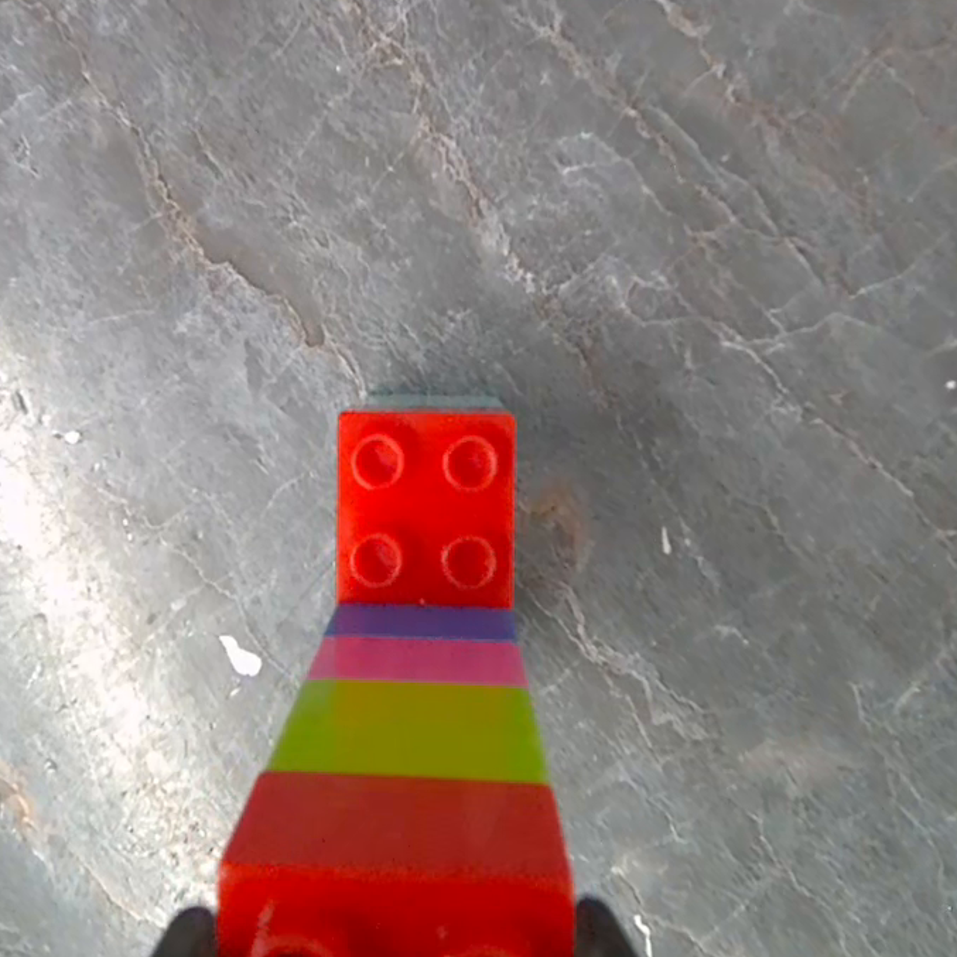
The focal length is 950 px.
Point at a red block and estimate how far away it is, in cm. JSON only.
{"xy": [430, 464], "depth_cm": 17.0}
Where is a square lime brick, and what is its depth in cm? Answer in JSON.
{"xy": [430, 730], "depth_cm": 11.6}
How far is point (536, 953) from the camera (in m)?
0.08
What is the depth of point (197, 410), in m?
0.23
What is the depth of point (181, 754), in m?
0.23
